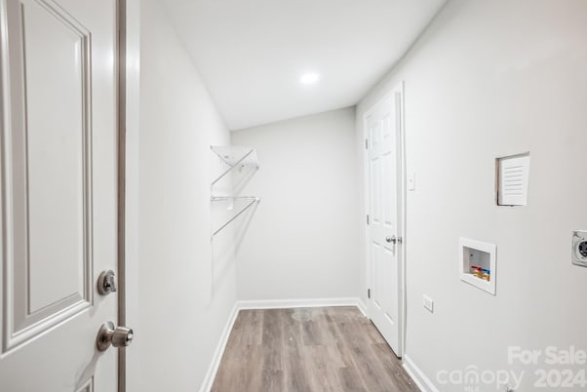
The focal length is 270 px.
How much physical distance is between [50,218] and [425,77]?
1972mm

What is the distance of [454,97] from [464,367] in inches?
56.3

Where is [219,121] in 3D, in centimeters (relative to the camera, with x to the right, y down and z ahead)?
(-68, -69, 255)

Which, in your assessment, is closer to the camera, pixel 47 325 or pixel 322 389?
pixel 47 325

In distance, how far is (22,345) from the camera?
477mm

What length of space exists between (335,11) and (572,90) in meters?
1.07

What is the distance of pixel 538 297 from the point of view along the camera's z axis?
102 cm

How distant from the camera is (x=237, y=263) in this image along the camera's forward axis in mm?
3253

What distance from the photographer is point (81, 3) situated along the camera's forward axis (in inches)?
24.2

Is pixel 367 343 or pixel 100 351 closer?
pixel 100 351

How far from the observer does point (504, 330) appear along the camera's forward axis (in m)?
1.18

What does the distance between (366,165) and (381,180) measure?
1.45 ft

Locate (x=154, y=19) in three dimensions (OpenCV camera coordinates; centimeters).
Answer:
(-56, -71, 111)

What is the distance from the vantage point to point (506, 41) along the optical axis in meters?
1.14

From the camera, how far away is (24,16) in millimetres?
490

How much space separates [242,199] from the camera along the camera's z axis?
3210 millimetres

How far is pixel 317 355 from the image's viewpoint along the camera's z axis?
224cm

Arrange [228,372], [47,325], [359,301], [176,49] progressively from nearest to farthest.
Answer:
[47,325] → [176,49] → [228,372] → [359,301]

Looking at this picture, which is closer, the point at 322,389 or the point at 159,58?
the point at 159,58

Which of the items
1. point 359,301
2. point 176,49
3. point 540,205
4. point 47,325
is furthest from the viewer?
point 359,301

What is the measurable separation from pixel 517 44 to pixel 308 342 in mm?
2472

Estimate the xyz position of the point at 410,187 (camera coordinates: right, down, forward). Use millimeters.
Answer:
(842, -60, 1974)

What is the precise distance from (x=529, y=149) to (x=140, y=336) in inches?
62.7
